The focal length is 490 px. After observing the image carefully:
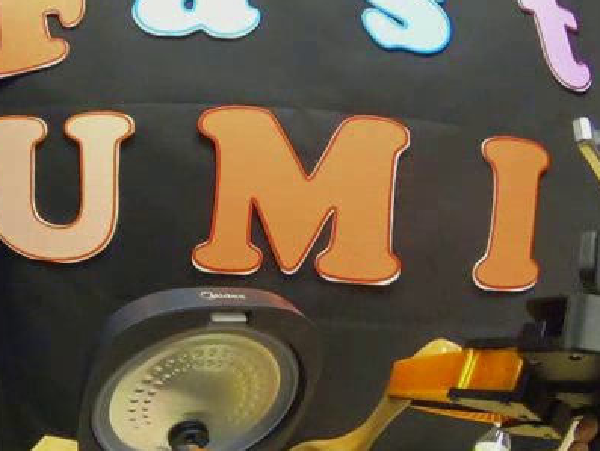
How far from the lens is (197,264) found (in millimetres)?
837

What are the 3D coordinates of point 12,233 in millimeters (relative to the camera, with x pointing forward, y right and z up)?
(809, -548, -15)

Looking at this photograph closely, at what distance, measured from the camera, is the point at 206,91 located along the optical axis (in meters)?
0.836

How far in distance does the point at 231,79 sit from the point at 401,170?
352 millimetres

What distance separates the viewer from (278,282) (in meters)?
0.854

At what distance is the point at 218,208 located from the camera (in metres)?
0.833

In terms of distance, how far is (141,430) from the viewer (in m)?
0.388

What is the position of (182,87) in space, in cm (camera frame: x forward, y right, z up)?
(83.2, -19.5, 28.4)

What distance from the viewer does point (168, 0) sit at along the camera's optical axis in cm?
83.2

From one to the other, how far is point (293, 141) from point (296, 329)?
51.0 cm

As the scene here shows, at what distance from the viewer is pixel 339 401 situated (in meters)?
0.869

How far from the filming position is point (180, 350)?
373 millimetres

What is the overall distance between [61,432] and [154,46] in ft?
3.034

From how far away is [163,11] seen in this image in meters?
0.830

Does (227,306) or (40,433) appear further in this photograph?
(40,433)

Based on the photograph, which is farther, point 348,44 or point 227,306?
point 348,44

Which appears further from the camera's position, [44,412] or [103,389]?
[44,412]

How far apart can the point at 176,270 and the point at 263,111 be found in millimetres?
356

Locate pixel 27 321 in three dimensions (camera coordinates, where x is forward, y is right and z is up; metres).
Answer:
(0.836, -0.535, -0.224)

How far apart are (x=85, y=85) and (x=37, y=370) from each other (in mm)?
672

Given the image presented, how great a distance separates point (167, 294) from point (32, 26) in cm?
77.9
